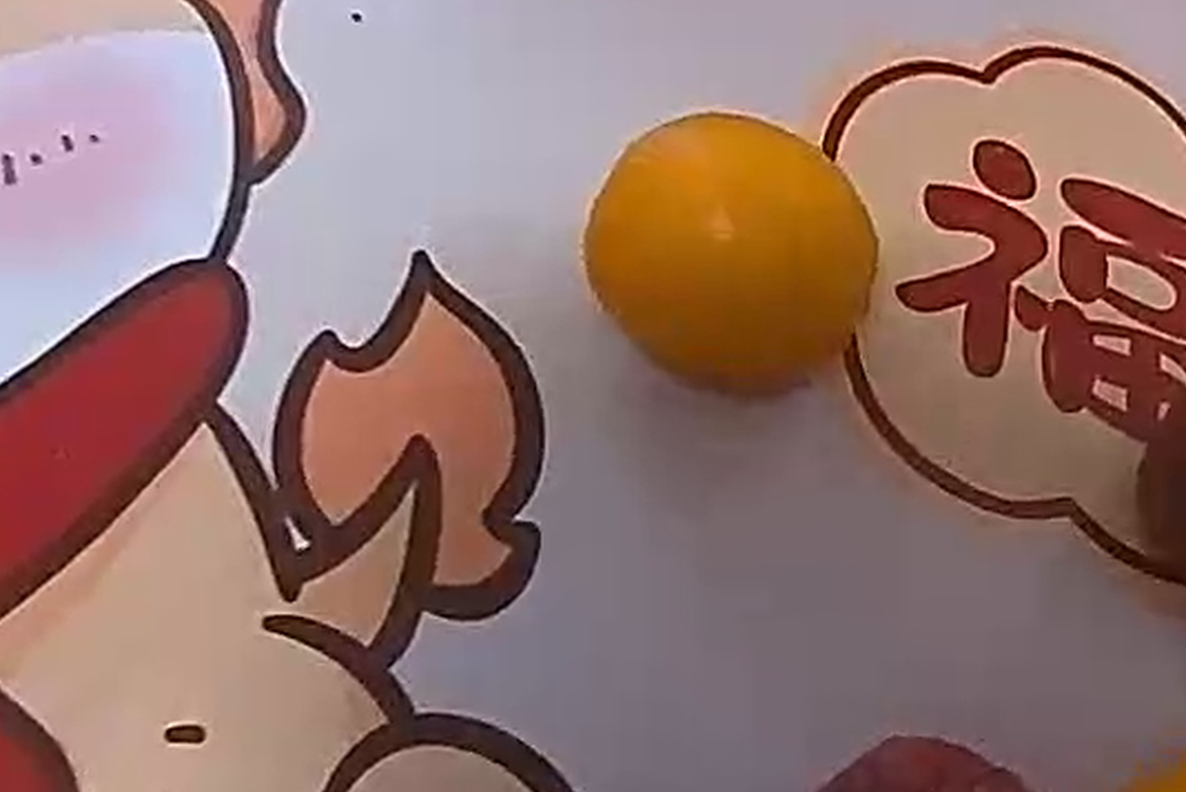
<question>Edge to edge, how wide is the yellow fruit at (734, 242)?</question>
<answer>Approx. 33 mm.</answer>
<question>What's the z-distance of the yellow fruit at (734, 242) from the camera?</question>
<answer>Approx. 150 mm.</answer>
